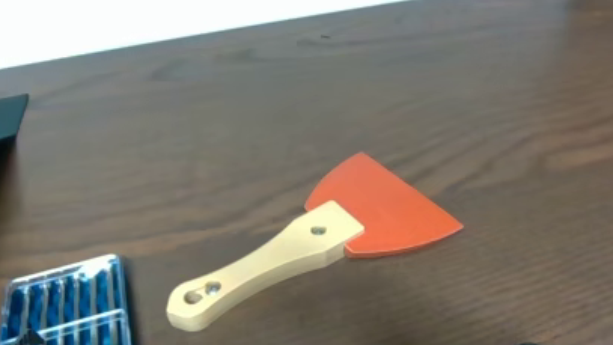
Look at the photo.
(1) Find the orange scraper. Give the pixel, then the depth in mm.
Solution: 309,244, 301 mm
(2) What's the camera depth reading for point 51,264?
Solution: About 309 mm
